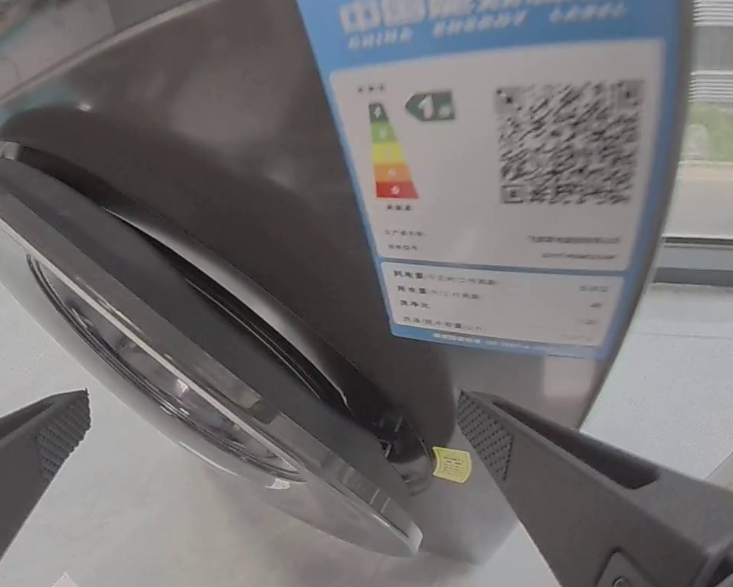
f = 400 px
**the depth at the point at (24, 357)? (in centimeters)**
That's 100.1cm.

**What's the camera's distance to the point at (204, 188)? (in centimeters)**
About 11.4cm.

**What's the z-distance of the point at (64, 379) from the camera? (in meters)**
Somewhere near 0.928m.

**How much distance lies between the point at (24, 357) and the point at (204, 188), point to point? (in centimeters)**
Estimated: 139.3cm.

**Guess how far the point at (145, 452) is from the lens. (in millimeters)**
It's about 763mm away.

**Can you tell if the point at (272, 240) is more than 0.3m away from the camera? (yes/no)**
no

